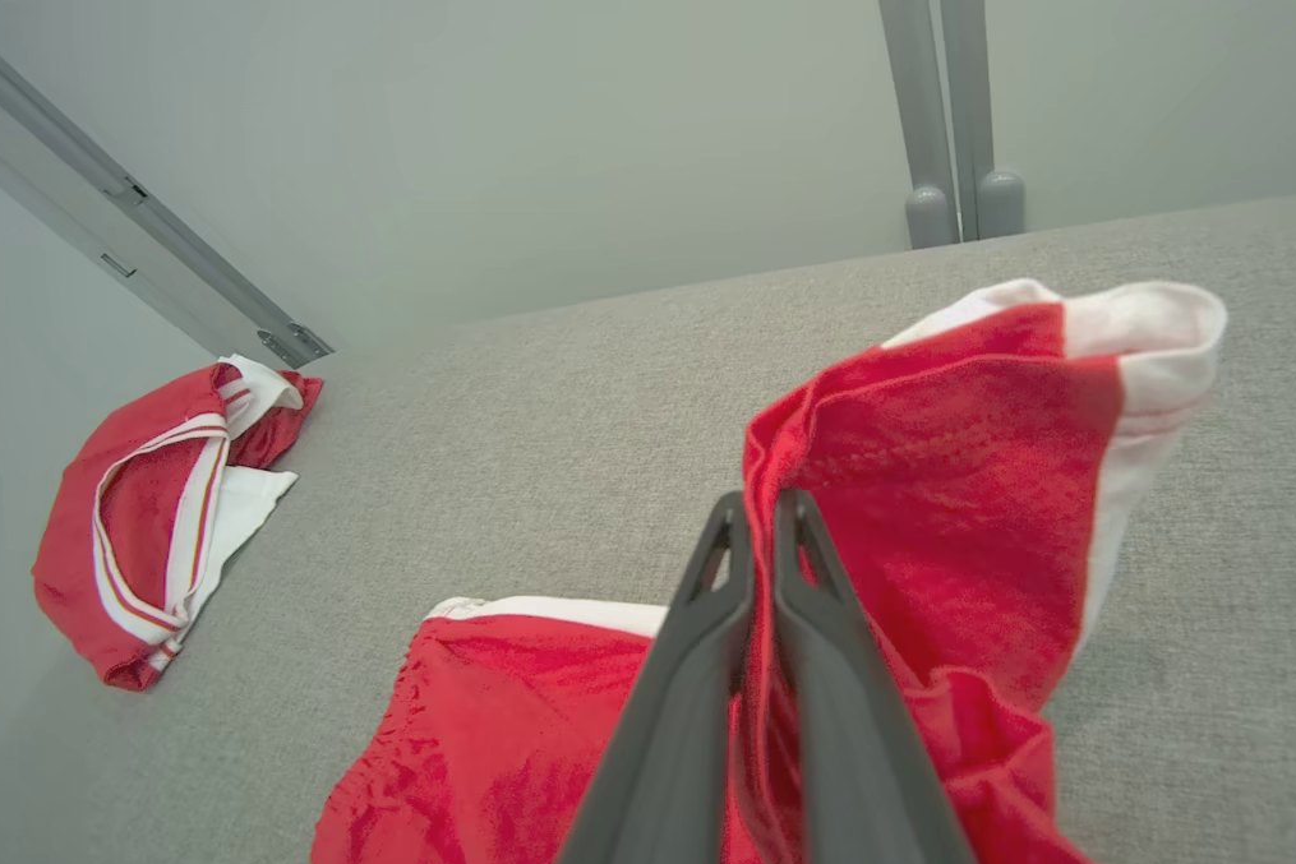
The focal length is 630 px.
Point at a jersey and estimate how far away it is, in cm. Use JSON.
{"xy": [152, 512], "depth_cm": 39.9}
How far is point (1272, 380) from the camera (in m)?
0.223
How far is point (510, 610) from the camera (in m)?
0.228
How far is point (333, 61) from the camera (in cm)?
61.2
